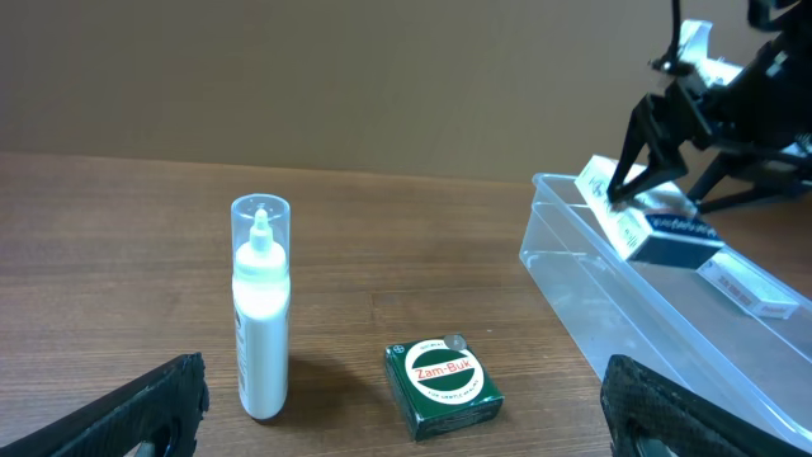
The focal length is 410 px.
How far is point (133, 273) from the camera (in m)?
0.358
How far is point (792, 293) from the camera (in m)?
0.320
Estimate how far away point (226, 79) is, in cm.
52.4
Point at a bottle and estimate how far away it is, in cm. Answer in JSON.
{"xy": [260, 211], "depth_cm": 20.5}
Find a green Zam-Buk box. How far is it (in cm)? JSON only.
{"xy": [449, 399], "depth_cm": 26.7}
